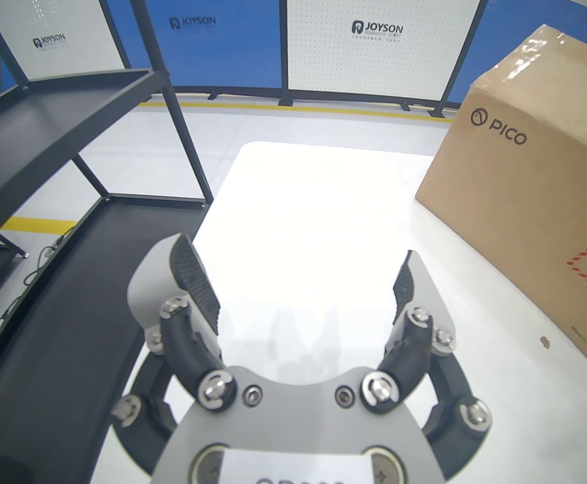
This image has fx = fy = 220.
As seen in the photo, which lies farther from the camera: point (90, 456) or point (169, 59)?

point (169, 59)

Distance to point (129, 94) exceeds distance to point (447, 153) by how much? (Unit: meters)

0.055 m

Distance of point (188, 91) from the lens? (Unit: meters)

2.057 m

Compare point (104, 267) with point (349, 17): which one is closer to the camera?

point (104, 267)

How far from point (129, 94) is point (104, 267)? (Unit: meters)

0.435 m

